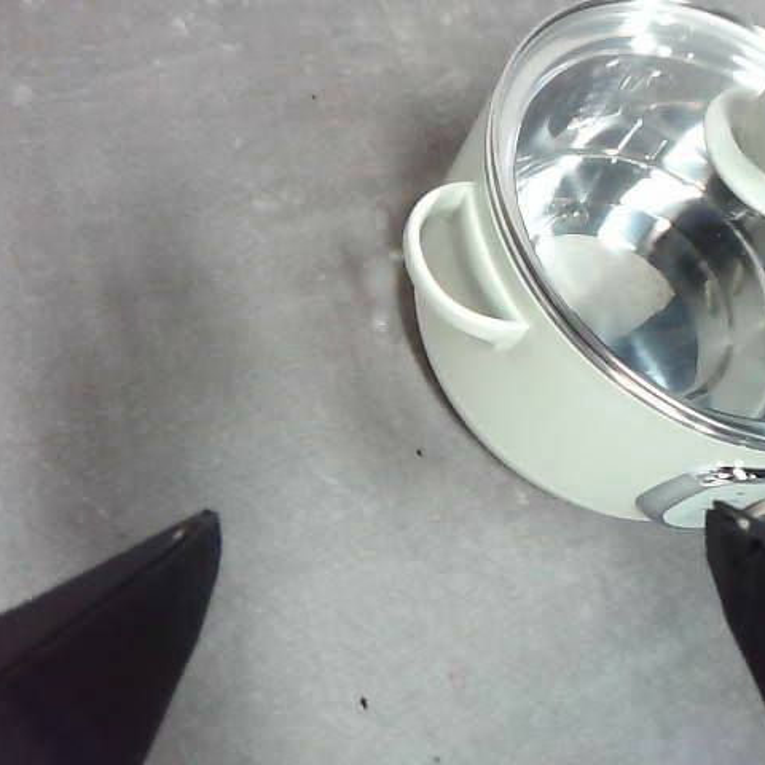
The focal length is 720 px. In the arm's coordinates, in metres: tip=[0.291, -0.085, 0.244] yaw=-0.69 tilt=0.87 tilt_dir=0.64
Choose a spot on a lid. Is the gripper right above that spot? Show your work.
Lid: at (716, 222)
Going straight down, the gripper lands at: (324, 668)
Gap right in the image ≈ 0.203 m
Gap up in the image ≈ 0.249 m
Image right, in the arm's axes = (cos(yaw), sin(yaw)) = (cos(-0.69), sin(-0.69)) = (0.771, -0.637)
Image up, in the arm's axes = (-sin(yaw), cos(yaw)) = (0.637, 0.771)
Move = gap right × image right + gap up × image up = 0.203 × (0.771, -0.637) + 0.249 × (0.637, 0.771) = (0.315, 0.063) m
New position = tip + move = (0.291, -0.085) + (0.315, 0.063) = (0.606, -0.022) m
Distance to move = √(0.315² + 0.063²) = 0.321 m
Lined up (within 0.02 m)? 0.321 ≥ 0.02, so no
